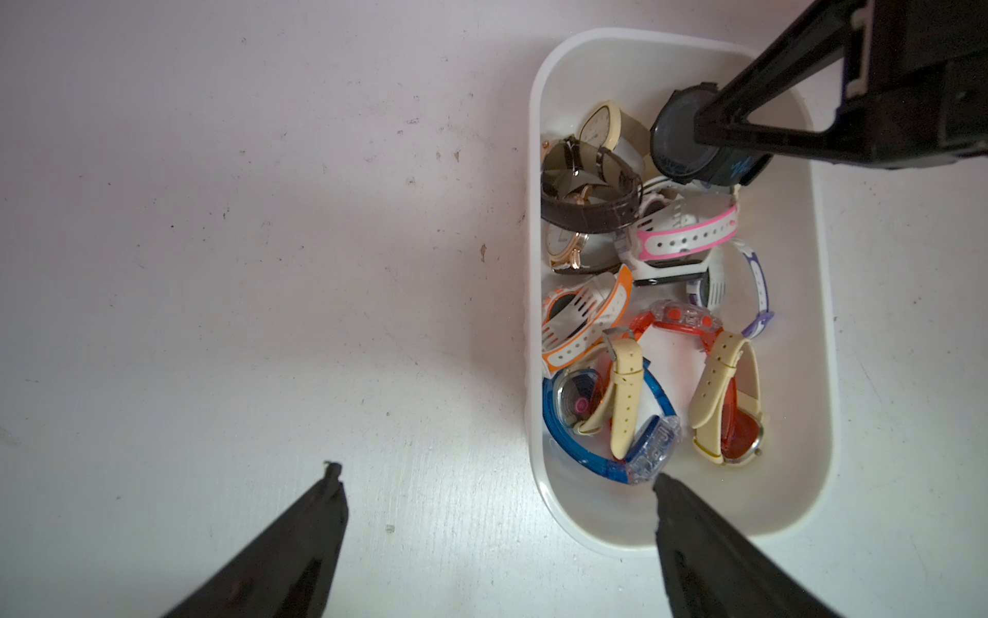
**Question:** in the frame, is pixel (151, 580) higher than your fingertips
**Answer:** No.

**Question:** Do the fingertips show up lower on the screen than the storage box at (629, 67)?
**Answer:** Yes.

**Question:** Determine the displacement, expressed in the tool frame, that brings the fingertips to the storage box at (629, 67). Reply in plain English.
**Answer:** Measured from the fingertips in the gripper's frame, the storage box at (629, 67) lies 0.078 m right, 0.112 m up and 0.175 m forward.

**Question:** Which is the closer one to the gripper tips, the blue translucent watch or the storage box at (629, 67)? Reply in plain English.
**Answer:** Of the blue translucent watch and the storage box, the one closer to the gripper's fingertips is the blue translucent watch.

